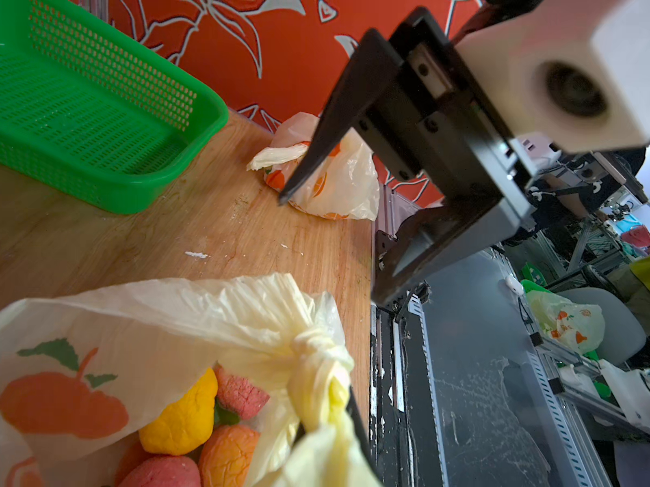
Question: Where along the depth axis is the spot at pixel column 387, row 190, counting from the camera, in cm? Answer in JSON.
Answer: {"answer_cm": 78.4}

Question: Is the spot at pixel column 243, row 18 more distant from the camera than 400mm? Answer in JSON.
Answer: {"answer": true}

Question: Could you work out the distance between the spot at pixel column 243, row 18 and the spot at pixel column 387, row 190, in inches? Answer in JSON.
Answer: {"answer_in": 20.4}

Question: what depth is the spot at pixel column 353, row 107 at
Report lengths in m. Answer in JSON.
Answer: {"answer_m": 0.126}

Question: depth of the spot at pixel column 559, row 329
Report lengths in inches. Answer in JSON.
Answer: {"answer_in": 36.7}

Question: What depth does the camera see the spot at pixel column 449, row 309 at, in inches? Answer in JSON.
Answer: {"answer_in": 23.8}

